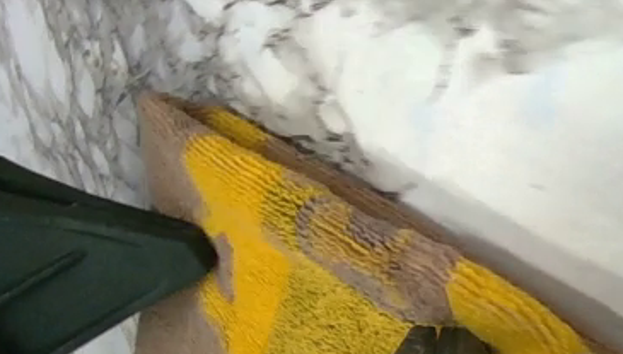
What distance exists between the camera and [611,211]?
4.73 inches

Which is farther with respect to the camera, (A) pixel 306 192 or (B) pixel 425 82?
(A) pixel 306 192

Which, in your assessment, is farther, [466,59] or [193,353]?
[193,353]

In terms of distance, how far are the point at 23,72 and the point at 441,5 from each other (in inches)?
13.58

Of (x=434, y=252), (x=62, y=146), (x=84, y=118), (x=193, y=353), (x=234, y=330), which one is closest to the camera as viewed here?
(x=434, y=252)

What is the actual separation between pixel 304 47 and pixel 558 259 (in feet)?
0.321

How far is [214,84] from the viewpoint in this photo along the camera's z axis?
0.816 ft

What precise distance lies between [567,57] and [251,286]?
121 mm

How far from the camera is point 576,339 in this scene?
0.121m

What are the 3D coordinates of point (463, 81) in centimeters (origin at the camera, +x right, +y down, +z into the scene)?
(3.1, -2.0, 15.0)

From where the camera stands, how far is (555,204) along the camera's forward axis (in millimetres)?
131

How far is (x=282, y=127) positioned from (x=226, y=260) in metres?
0.045

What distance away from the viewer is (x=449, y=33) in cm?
15.3

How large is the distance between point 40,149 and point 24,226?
0.680 ft

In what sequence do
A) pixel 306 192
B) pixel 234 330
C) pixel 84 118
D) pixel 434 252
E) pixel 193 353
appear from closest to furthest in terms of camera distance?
pixel 434 252, pixel 306 192, pixel 234 330, pixel 193 353, pixel 84 118

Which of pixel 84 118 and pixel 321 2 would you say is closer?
pixel 321 2

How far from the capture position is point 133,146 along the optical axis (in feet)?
1.034

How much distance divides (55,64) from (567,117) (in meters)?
0.319

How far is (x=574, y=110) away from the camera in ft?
0.414

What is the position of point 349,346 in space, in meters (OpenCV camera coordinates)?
(0.009, 0.040, 0.176)

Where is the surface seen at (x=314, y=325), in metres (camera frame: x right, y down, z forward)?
(0.001, 0.038, 0.189)

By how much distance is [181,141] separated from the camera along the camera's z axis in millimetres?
241

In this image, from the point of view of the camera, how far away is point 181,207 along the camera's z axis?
9.97 inches
